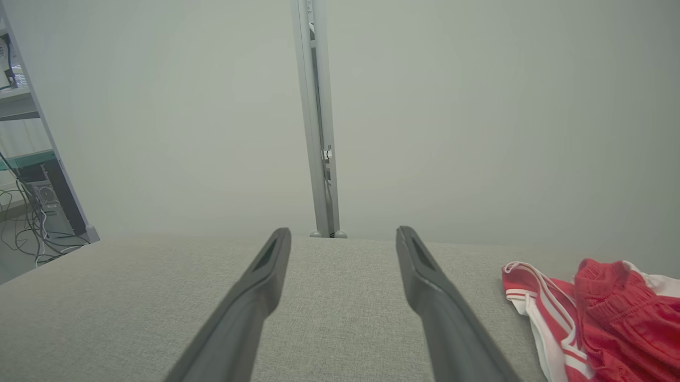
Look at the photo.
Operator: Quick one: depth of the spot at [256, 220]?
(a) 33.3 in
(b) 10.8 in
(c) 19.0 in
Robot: (a)
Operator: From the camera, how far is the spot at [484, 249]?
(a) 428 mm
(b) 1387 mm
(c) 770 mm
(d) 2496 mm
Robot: (a)
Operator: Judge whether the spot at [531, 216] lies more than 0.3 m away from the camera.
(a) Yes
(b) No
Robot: (a)
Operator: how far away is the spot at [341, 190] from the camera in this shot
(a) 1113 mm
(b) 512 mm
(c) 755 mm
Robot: (c)
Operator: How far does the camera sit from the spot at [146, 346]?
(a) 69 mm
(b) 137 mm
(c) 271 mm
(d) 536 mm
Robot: (c)
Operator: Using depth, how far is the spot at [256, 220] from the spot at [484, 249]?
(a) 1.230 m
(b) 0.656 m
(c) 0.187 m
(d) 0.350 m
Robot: (b)
